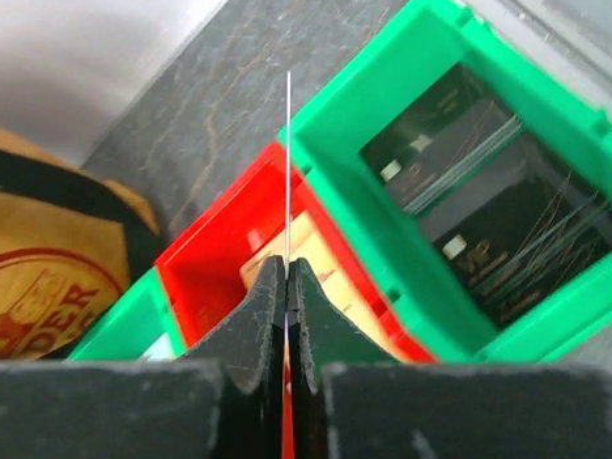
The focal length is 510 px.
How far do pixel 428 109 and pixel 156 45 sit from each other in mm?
342

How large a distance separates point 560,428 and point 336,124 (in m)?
0.283

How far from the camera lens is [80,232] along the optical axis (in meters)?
0.357

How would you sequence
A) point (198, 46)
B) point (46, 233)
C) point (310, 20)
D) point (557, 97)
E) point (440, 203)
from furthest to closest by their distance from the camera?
1. point (198, 46)
2. point (310, 20)
3. point (46, 233)
4. point (440, 203)
5. point (557, 97)

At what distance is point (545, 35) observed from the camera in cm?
33.7

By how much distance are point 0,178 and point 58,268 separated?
72 millimetres

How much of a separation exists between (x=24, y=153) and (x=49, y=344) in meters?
0.132

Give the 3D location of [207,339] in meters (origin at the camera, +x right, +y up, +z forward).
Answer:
(-0.017, -0.019, 0.090)

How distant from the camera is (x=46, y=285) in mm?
334

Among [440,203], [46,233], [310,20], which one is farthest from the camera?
[310,20]

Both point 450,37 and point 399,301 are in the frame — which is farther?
point 450,37

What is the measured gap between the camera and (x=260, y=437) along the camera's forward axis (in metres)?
0.052

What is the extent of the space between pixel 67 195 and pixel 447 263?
0.241 meters

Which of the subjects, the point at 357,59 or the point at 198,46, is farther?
the point at 198,46

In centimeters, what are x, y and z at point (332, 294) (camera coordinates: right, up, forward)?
(1.7, -4.1, 33.0)

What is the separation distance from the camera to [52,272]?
336 mm

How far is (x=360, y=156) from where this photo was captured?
1.093ft

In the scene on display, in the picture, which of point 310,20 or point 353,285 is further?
point 310,20

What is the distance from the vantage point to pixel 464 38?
254 mm

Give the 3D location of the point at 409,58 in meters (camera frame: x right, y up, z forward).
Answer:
(0.060, 0.098, 0.291)

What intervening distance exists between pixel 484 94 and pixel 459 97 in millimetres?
14

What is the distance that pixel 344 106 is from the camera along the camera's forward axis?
0.977ft

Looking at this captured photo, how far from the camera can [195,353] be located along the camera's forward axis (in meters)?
0.083
